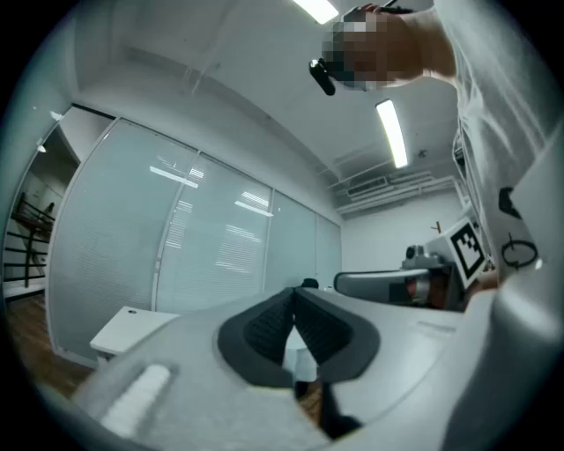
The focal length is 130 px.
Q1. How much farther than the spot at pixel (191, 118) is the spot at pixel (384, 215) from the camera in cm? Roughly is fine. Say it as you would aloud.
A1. one hundred sixty centimetres

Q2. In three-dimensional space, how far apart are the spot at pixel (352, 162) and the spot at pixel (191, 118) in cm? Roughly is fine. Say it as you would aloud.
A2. three hundred fifty-four centimetres

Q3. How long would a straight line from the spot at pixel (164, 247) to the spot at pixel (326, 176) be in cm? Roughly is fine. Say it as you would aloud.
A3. four hundred six centimetres

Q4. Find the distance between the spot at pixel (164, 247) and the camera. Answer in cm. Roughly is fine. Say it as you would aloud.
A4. one hundred twenty centimetres

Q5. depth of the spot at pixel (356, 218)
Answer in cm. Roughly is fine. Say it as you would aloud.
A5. three hundred sixty-seven centimetres

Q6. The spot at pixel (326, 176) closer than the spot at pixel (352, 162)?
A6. nope

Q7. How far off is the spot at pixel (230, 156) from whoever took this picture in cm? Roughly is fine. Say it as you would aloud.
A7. one hundred ninety-five centimetres

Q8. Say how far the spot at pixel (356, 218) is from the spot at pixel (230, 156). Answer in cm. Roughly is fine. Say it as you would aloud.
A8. three hundred sixty-two centimetres

